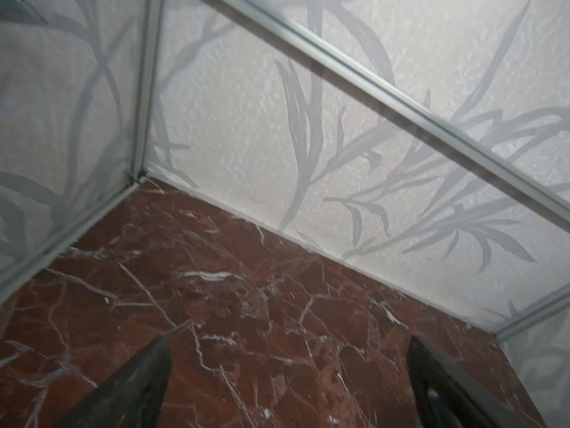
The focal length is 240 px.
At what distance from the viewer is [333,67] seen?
1.407 feet

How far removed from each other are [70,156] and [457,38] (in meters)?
0.70

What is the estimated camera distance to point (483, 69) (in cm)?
43.8

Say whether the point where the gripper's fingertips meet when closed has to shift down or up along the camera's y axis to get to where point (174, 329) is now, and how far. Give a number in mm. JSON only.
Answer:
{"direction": "down", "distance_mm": 115}

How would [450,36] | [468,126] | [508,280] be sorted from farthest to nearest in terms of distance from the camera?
[508,280] > [468,126] > [450,36]

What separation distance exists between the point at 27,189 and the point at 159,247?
0.20m

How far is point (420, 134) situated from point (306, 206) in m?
0.30

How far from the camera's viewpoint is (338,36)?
1.421 feet

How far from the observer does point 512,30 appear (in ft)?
1.33

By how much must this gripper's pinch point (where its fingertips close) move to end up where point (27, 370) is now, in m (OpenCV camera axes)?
(-0.293, 0.116, 0.183)

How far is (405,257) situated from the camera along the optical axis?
0.69m

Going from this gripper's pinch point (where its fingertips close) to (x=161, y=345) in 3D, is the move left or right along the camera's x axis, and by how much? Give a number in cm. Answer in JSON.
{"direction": "left", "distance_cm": 4.7}

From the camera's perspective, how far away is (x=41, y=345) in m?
0.30

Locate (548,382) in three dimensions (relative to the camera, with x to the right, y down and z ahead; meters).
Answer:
(0.742, 0.442, 0.667)

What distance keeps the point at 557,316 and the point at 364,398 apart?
2.350ft

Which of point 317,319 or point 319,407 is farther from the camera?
point 317,319

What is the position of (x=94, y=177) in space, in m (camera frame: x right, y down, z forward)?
(-0.383, -0.069, 0.487)

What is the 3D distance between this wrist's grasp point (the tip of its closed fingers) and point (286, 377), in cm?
36.1

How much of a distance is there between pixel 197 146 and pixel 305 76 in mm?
287

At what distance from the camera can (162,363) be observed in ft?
0.30

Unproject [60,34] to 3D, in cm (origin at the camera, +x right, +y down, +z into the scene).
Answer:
(-29.0, -21.7, 31.3)

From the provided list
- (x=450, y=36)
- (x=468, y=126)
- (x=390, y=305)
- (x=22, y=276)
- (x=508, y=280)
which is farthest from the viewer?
(x=508, y=280)

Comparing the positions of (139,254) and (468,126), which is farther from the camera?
(468,126)

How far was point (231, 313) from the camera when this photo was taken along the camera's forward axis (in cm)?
43.1

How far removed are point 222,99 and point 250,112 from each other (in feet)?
0.20

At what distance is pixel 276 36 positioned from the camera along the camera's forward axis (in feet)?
1.45

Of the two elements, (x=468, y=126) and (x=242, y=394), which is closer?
(x=242, y=394)
